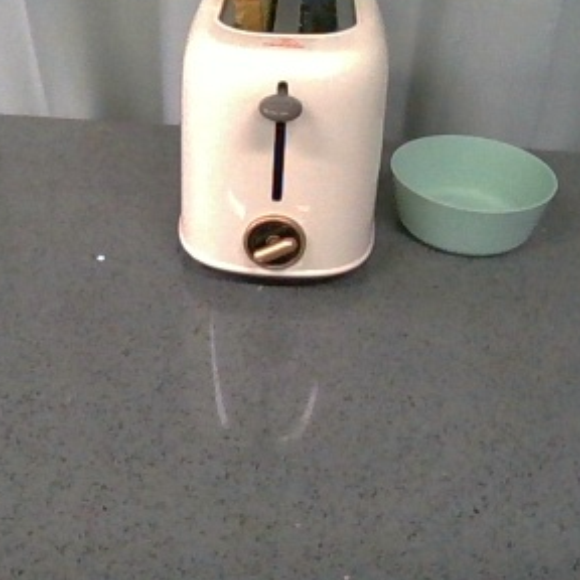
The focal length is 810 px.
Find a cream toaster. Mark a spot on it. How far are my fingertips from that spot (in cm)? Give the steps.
Where the fingertips would meet: at (285, 408), depth ≈ 10.2 cm
Cream toaster: at (280, 105), depth ≈ 44.9 cm
Ahead = object depth - fingertip depth = 44.9 - 10.2 = 34.7 cm
Right of the fingertips ≈ 2.8 cm
Down from the fingertips ≈ -9.6 cm
Straight-line distance = √(ahead² + right² + down²) = √(34.7² + 2.8² + (-9.6)²) = 36.1 cm
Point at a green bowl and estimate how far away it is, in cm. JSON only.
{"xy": [472, 178], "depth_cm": 64.7}
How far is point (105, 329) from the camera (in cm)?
50.7
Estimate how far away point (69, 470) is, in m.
0.407
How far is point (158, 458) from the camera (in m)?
0.413
